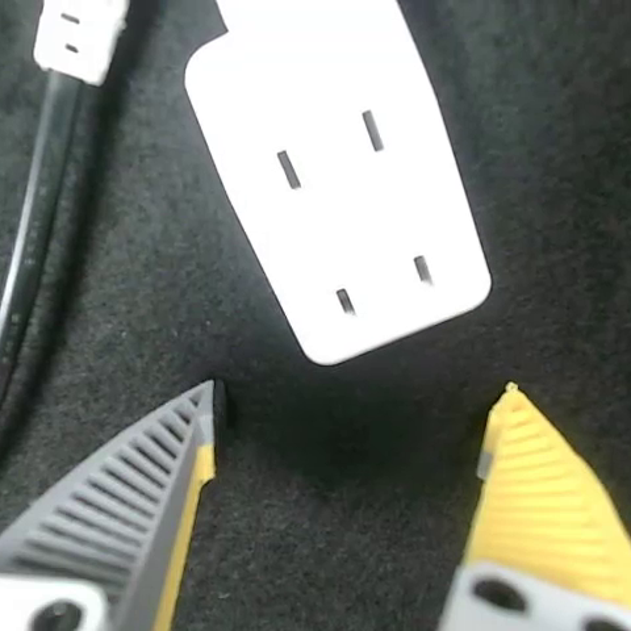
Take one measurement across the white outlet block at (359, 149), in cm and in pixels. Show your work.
True size ≈ 3.0 cm
Edges: (230, 200), (442, 117)
Apparent size = sqrt((442 - 230)^2 + (200 - 117)^2) = 228 px
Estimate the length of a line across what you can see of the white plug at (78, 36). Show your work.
True size ≈ 1.0 cm
Edges: (37, 28), (114, 43)
Apparent size = sqrt((114 - 37)^2 + (43 - 28)^2) = 78 px
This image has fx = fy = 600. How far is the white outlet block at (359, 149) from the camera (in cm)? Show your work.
Depth = focal length * true size / apparent size = 600 * 3.0 / 228 = 7.9 cm
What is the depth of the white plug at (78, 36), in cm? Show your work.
Depth = focal length * true size / apparent size = 600 * 1.0 / 78 = 7.7 cm
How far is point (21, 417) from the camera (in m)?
0.12
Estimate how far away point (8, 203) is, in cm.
10.2
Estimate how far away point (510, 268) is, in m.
0.11
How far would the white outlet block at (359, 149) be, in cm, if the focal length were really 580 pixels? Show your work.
Depth = focal length * true size / apparent size = 580 * 3.0 / 228 = 7.6 cm
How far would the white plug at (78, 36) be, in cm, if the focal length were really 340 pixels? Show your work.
Depth = focal length * true size / apparent size = 340 * 1.0 / 78 = 4.4 cm
